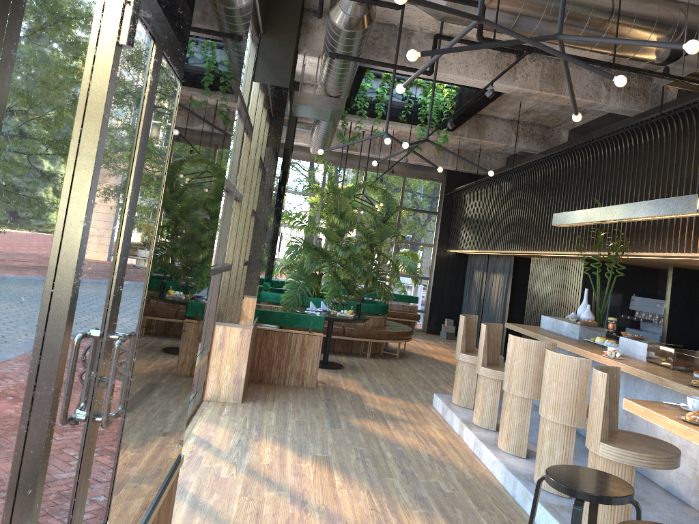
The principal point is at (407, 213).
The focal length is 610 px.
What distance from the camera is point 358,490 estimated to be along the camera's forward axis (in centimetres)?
424

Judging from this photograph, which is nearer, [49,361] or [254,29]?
[49,361]

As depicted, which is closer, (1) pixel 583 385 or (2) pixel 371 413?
(1) pixel 583 385

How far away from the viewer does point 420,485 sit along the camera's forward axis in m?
4.49

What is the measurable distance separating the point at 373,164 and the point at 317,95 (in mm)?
1416

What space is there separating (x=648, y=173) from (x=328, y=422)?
4.28 m

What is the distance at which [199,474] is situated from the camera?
414cm

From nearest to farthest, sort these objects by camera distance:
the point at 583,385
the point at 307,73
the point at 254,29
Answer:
the point at 583,385, the point at 254,29, the point at 307,73

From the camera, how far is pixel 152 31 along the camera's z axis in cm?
139

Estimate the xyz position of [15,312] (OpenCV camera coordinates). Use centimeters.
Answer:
(-84, 21, 130)

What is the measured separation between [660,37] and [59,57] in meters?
4.55

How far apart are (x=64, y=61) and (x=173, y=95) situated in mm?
242

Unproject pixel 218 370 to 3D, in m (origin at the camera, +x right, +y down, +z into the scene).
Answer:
(-1.89, 1.57, 6.08)

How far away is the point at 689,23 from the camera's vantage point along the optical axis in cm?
480

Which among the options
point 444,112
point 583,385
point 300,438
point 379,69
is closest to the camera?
point 583,385

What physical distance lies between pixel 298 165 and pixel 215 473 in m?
10.8

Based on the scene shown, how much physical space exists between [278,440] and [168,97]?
4332mm

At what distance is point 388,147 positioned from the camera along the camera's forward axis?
1404 cm

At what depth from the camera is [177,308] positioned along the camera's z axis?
176 cm

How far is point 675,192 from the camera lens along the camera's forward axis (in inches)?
242

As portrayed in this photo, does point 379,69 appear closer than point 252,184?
No

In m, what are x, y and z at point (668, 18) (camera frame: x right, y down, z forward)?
(2.05, -1.54, 4.77)

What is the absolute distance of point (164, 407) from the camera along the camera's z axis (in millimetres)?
1787
